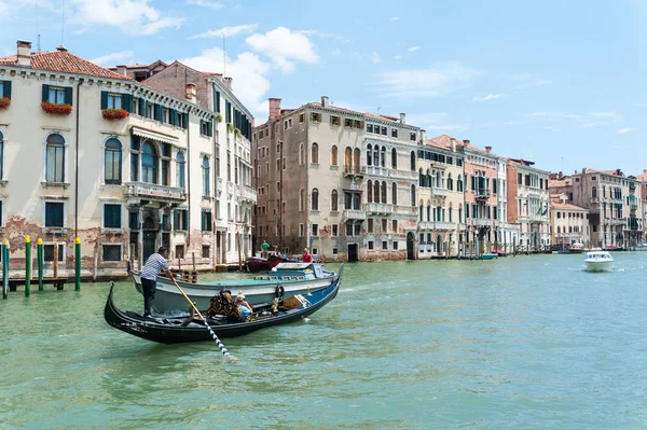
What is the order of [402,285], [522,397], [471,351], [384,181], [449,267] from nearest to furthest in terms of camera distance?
[522,397] → [471,351] → [402,285] → [449,267] → [384,181]

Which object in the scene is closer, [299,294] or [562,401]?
[562,401]

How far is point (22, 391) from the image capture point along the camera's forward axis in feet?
22.8

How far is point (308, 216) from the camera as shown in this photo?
35656 mm

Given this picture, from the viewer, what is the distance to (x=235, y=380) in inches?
293

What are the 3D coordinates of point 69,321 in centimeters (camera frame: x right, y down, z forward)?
(-483, 203, 1175)

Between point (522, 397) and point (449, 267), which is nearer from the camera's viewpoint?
point (522, 397)

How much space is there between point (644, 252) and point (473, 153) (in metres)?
26.0

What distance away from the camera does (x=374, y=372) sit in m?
7.82

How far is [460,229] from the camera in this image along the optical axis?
46.2 meters

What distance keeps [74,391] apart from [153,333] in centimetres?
185

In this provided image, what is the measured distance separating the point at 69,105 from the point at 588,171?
59.9 meters

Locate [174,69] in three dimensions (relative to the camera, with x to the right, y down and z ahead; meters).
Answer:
(-6.25, -6.09, 25.86)

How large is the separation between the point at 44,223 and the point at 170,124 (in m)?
6.05

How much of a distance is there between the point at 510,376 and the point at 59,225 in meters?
16.7

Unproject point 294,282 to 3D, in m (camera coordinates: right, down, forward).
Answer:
(-0.63, 1.49, 13.60)

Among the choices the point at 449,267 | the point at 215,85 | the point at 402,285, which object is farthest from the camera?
the point at 449,267

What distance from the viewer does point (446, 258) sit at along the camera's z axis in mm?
41906

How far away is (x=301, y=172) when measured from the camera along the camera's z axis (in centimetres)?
3634

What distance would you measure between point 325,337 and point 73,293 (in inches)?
372

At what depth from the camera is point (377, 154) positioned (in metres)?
39.2

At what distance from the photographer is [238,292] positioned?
11758 mm

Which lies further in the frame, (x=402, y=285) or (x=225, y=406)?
(x=402, y=285)
